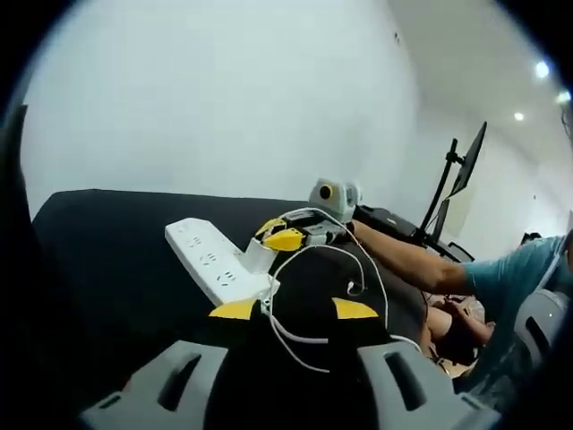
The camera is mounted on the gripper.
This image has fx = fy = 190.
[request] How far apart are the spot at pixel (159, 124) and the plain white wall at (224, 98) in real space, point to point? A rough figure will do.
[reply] 20 cm.
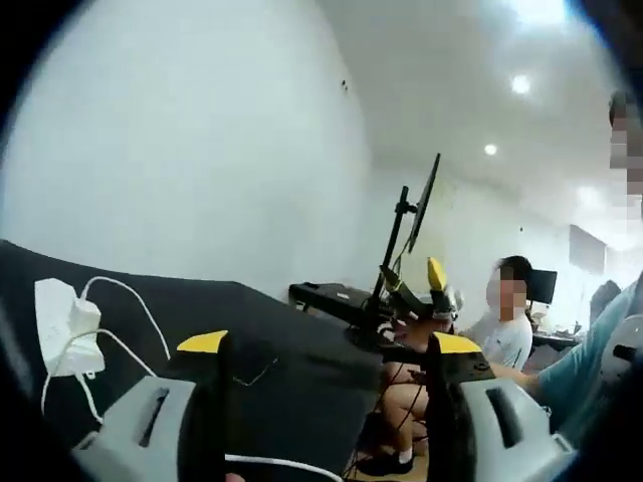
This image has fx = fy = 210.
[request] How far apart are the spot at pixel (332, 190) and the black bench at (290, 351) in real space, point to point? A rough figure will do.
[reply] 136 cm.
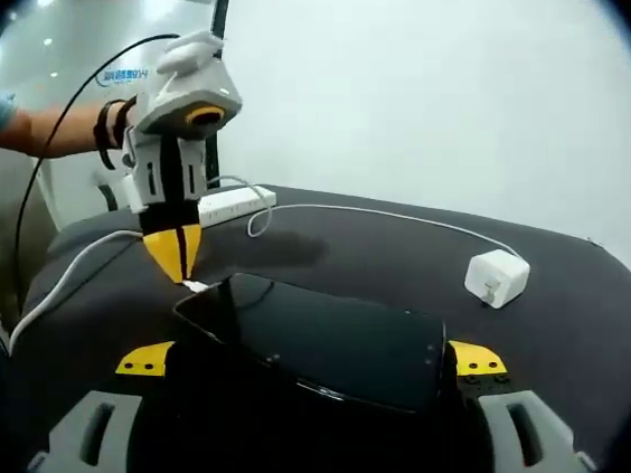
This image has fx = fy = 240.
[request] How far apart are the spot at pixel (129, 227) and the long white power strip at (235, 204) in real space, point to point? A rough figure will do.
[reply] 22 cm.
